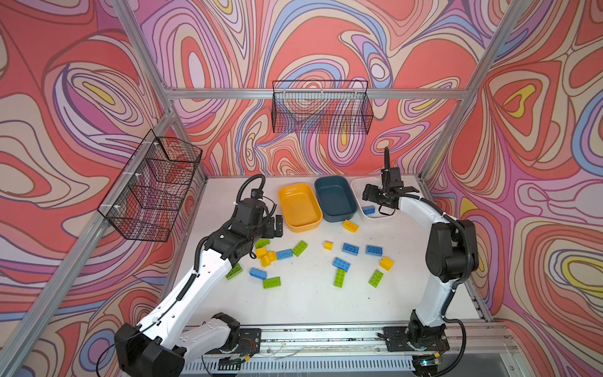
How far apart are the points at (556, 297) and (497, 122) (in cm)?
56.3
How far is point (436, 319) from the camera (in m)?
0.622
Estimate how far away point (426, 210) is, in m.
0.607
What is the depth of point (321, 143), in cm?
114.6
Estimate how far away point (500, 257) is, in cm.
79.1
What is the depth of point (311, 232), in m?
1.018
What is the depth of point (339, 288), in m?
0.857
